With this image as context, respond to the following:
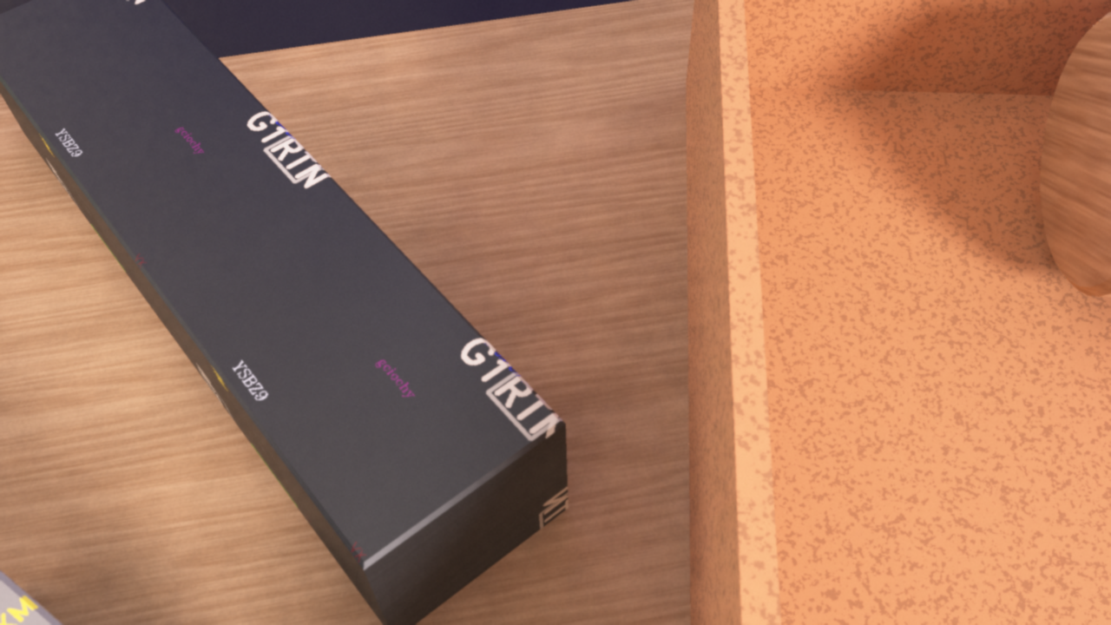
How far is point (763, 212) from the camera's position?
10.41 inches

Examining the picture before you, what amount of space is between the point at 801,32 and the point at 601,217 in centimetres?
7.3

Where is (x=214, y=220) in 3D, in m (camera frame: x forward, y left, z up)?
(0.222, 0.072, 0.020)

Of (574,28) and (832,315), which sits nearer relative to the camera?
(832,315)

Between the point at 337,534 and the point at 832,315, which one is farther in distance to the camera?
the point at 832,315

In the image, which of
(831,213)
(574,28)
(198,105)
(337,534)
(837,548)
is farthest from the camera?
(574,28)

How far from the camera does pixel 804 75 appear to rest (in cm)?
28.7

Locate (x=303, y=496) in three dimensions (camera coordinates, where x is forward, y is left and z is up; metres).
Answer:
(0.193, 0.047, -0.034)

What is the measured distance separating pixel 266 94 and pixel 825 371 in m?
0.174

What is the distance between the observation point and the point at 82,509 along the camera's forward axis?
0.733 ft

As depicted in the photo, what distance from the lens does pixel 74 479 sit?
22.8 centimetres

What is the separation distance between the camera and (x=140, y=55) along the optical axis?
0.254m

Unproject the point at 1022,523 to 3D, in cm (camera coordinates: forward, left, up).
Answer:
(21.4, -9.5, -4.3)

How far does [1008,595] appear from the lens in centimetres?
20.5

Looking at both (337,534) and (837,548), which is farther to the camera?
(837,548)

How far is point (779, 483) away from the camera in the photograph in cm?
22.0

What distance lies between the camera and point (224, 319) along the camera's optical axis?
0.206 metres

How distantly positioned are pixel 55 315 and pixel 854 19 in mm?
214

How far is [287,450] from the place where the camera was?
0.620 ft

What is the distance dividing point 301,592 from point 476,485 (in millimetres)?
53

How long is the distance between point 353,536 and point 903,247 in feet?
0.501

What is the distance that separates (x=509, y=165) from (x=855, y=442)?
0.380 feet

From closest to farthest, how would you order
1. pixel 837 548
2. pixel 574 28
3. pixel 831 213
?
pixel 837 548
pixel 831 213
pixel 574 28
